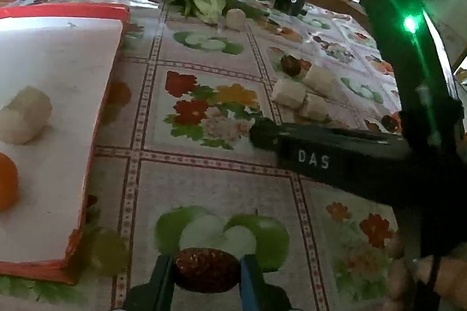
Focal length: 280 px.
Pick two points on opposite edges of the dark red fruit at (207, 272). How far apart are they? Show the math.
Real size ≈ 2.0 cm
Opposite edges: (207, 248), (207, 294)
Size in pixels = 294 − 248 = 46 px
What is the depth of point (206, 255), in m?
0.11
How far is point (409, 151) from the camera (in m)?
0.09
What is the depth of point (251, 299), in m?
0.09
